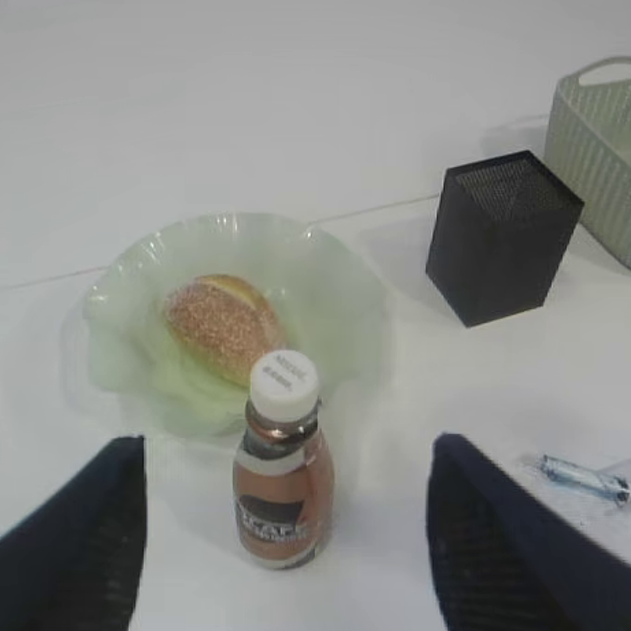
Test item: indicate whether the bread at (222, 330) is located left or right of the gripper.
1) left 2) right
1) left
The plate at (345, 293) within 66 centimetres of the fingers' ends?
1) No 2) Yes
2) Yes
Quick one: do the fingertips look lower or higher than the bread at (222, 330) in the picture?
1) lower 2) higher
1) lower
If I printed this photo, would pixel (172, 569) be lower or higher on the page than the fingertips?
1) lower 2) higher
1) lower
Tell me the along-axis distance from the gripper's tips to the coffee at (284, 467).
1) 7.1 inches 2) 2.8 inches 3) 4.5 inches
1) 7.1 inches
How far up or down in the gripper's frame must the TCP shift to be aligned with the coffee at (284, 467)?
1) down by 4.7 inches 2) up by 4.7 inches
1) down by 4.7 inches
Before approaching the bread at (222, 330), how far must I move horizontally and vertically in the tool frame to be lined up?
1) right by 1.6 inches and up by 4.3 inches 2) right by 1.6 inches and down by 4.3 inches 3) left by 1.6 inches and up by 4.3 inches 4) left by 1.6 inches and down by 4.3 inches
4) left by 1.6 inches and down by 4.3 inches
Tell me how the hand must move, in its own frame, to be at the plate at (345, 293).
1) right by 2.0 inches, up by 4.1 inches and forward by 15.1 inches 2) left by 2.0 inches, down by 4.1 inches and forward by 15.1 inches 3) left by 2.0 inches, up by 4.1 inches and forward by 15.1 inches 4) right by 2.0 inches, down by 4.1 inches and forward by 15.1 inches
4) right by 2.0 inches, down by 4.1 inches and forward by 15.1 inches
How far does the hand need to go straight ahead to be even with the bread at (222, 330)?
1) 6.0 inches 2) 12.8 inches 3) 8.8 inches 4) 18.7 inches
2) 12.8 inches
